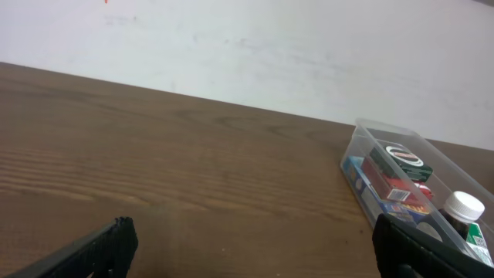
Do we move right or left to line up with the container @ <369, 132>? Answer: right
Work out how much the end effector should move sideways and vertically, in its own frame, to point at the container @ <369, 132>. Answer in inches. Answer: right: 7.8 inches, down: 3.9 inches
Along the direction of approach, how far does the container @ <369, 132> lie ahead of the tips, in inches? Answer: 12.0 inches
